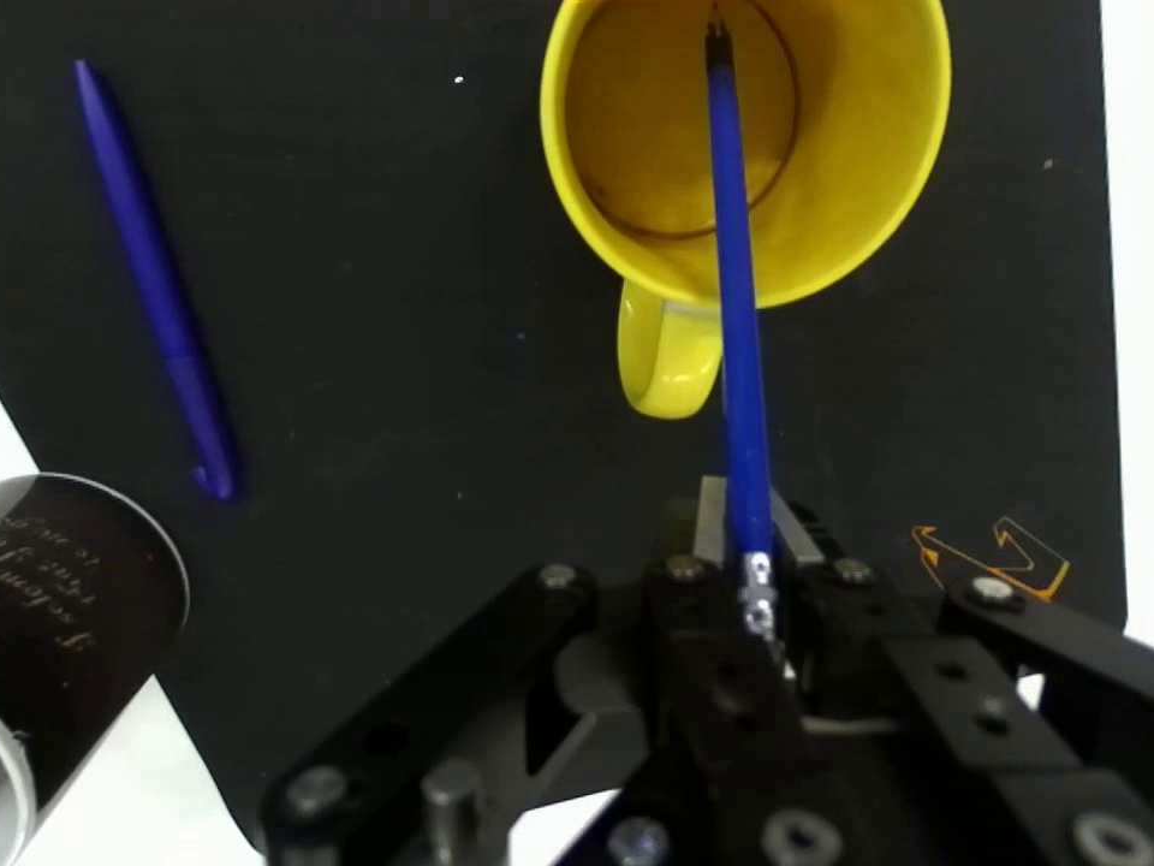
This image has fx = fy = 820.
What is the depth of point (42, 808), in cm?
21.9
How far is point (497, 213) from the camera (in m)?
0.260
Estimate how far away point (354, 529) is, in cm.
29.7
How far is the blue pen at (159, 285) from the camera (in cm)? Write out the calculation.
Real size ≈ 13.7 cm
Endpoints: (90, 66), (226, 499)
Size in the image = √((226 − 90)² + (499 − 66)²) = 454 px
Distance from the camera = focal length × real size ÷ size in the image = 820 × 13.7 ÷ 454 = 24.7 cm
